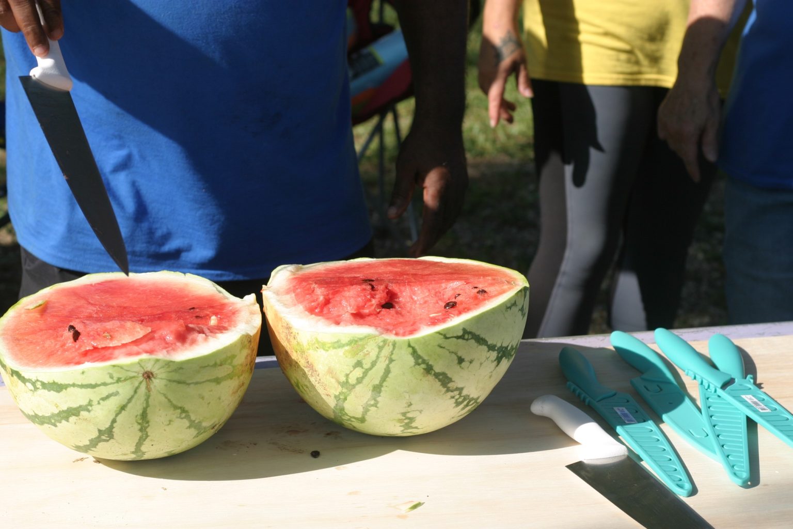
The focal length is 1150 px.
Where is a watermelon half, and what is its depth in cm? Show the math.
Position in the image: (396, 338)
Edges: (272, 340), (522, 333)
Size in pixels = sqrt((522 - 272)**2 + (340 - 333)**2) = 250 px
Real size ~ 25.0 cm
Distance = focal length * real size / size in pixels = 1150 * 25.0 / 250 = 115.0 cm
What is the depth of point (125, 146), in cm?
137.8
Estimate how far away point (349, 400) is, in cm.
113.2
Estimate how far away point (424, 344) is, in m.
1.11
